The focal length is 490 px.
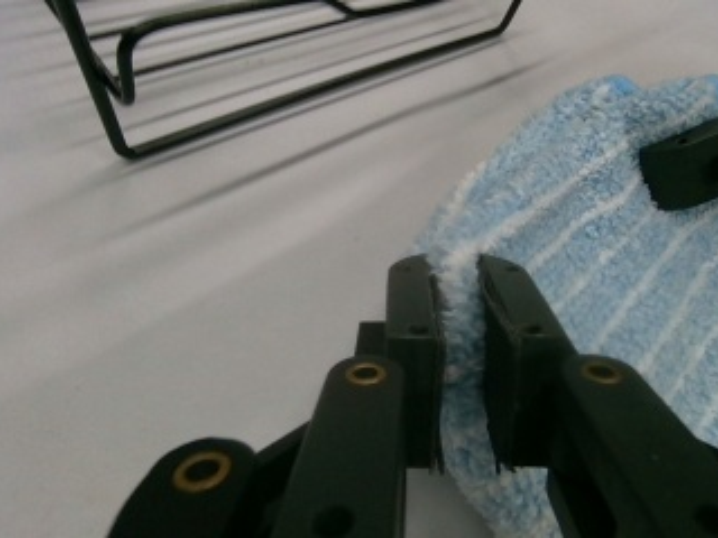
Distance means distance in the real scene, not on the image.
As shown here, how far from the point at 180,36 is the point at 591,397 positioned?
211 millimetres

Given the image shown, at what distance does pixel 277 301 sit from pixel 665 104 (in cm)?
13.4

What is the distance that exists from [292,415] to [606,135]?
12.2 cm

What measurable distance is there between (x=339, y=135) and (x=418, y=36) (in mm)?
84

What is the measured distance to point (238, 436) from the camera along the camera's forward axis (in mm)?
133

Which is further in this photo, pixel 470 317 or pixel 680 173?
pixel 680 173

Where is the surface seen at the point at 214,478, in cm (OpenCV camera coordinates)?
(-1.7, 2.5, 5.8)

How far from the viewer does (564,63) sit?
252mm

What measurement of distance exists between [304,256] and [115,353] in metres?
0.061

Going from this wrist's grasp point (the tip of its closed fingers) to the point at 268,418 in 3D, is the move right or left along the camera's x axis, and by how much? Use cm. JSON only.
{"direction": "left", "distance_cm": 4.5}

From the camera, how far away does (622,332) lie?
134 mm

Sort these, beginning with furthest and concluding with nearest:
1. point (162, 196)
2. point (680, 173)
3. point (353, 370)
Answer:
point (162, 196) > point (680, 173) > point (353, 370)

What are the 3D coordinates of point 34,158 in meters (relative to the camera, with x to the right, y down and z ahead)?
(-0.104, -0.036, 0.165)

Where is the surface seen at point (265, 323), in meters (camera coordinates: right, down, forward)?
(-0.028, 0.017, 0.151)

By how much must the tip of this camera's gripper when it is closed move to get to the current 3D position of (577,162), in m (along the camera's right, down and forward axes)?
(0.044, -0.039, 0.024)

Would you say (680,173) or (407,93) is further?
(407,93)

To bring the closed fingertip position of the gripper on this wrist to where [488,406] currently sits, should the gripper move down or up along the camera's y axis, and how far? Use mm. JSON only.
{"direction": "down", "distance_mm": 18}

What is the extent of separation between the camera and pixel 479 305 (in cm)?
9.4

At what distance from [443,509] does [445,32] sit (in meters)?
0.220

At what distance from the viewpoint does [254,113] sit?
0.192 meters

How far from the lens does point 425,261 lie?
10.2 cm

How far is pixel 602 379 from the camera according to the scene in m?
0.063

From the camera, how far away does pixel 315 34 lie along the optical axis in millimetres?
224

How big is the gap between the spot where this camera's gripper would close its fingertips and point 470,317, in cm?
2.0

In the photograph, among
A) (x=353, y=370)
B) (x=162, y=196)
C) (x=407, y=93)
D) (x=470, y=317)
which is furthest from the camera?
(x=407, y=93)

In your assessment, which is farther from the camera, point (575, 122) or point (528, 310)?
point (575, 122)

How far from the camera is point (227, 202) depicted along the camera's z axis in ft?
0.558
